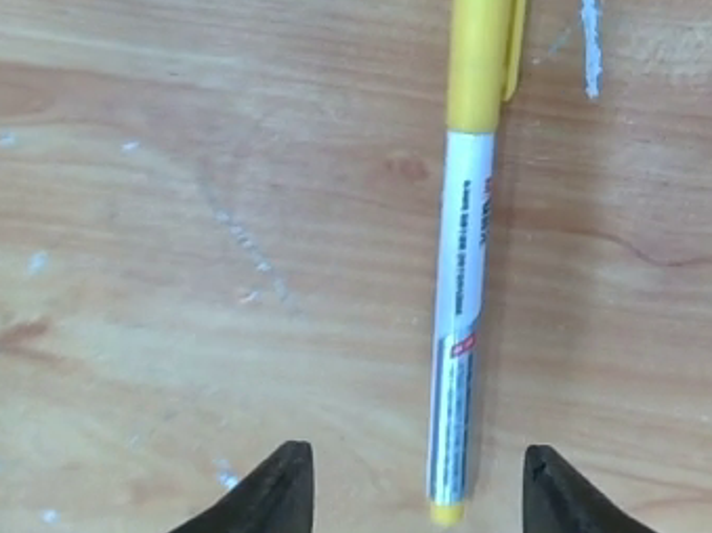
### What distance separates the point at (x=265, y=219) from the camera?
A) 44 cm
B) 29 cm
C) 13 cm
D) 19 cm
D)

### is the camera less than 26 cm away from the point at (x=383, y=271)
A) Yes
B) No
A)

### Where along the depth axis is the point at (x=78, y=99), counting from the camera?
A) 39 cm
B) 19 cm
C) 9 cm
B)

